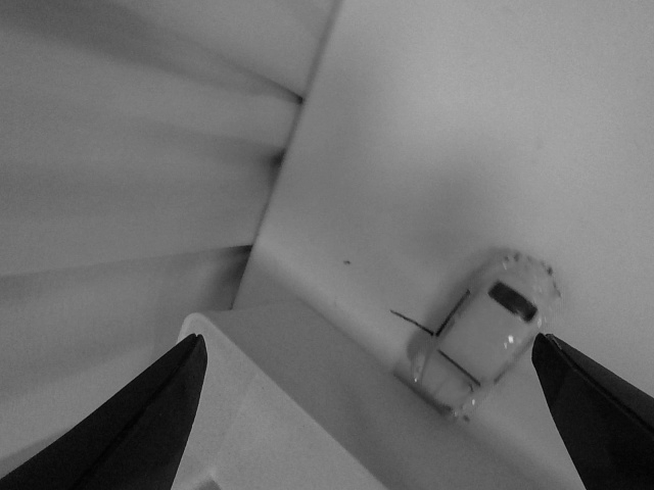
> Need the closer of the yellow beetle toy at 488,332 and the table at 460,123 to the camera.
the yellow beetle toy
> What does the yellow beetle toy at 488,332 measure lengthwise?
0.103 metres
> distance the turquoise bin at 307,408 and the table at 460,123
0.195 metres
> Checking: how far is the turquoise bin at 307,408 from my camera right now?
0.208 metres
